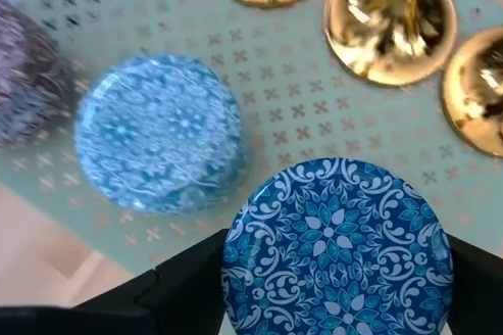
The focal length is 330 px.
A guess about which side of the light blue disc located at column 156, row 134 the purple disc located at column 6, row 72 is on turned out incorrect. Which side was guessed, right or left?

right

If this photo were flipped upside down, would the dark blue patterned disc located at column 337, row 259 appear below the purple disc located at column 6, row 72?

no

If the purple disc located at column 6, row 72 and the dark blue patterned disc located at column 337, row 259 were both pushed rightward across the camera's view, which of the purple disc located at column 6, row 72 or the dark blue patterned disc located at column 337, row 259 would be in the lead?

the dark blue patterned disc

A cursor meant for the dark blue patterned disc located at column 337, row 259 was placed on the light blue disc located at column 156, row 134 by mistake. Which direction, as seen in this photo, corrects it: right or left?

right

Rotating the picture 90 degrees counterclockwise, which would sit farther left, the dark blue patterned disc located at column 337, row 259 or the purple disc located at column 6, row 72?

the purple disc

